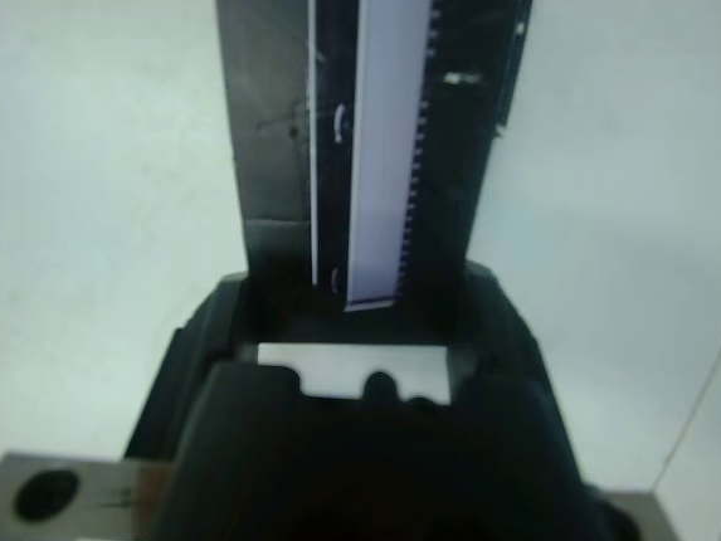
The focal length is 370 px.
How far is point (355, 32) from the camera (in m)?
0.07
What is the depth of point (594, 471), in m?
0.17
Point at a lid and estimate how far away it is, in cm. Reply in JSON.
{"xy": [373, 149], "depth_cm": 8.0}
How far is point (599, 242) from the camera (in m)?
0.15
